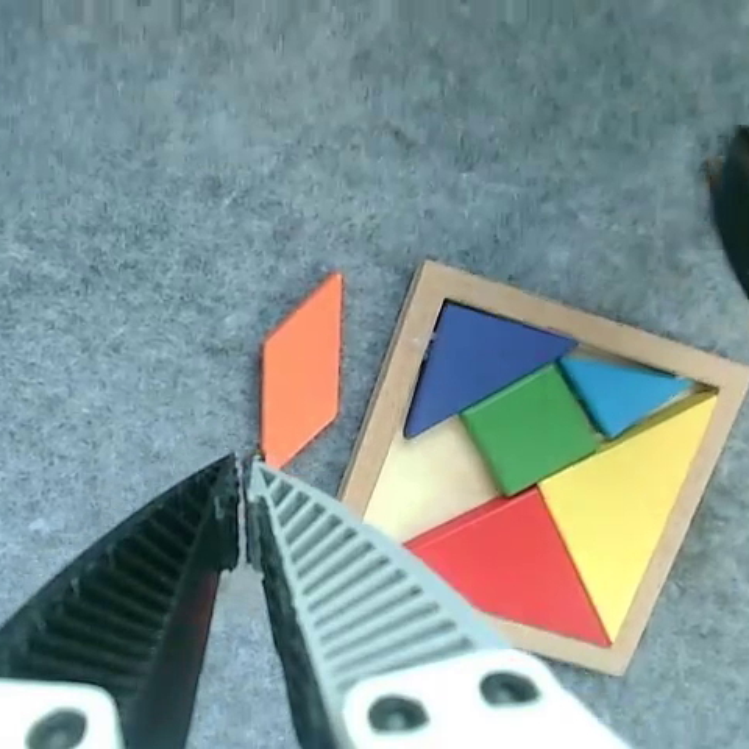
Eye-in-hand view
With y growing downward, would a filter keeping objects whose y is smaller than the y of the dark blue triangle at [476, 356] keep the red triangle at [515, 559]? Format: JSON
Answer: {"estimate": "no"}
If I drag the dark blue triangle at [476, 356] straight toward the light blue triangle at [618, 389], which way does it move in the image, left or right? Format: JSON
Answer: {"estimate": "right"}
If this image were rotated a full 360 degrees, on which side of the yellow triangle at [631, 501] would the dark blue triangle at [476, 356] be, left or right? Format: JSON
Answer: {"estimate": "left"}
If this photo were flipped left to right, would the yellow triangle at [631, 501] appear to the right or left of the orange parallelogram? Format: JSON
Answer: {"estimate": "left"}
